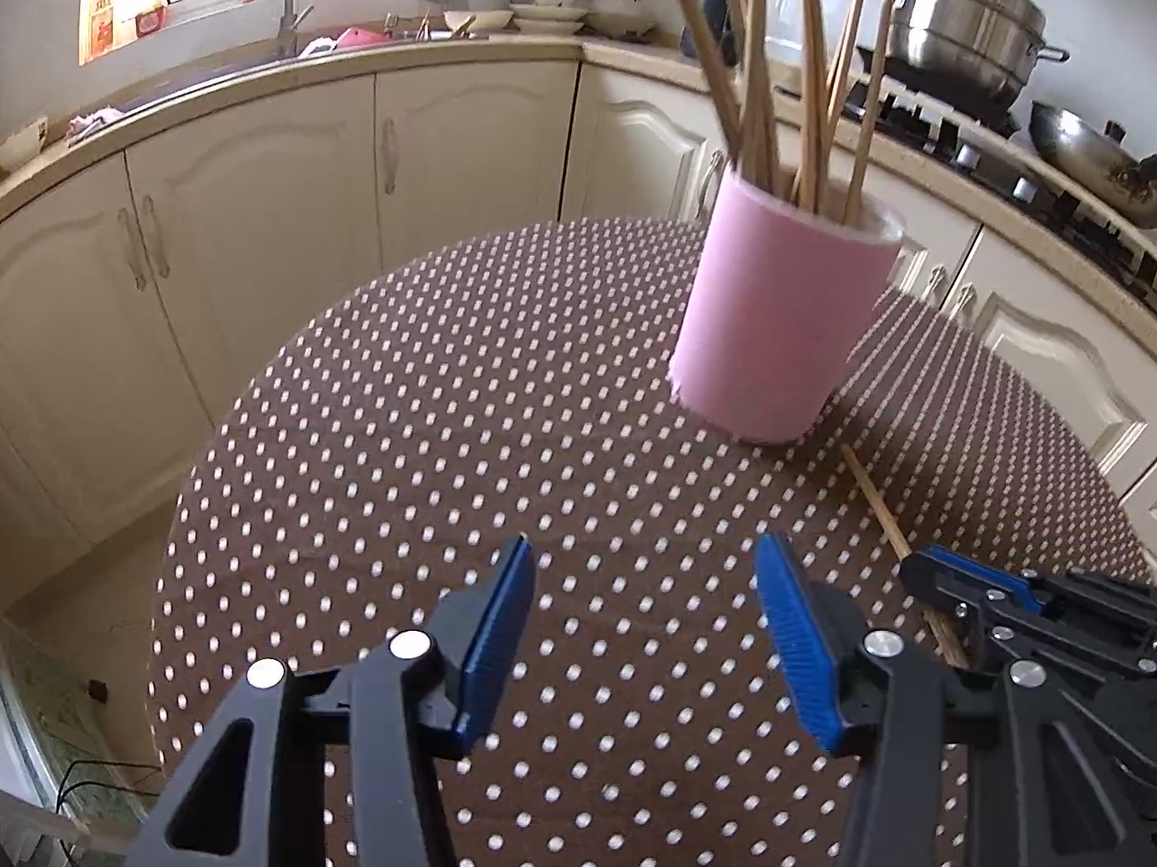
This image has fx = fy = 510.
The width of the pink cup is eight centimetres.
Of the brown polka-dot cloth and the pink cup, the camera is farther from the brown polka-dot cloth.
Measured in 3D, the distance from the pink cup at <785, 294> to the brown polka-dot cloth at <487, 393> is fourteen centimetres.
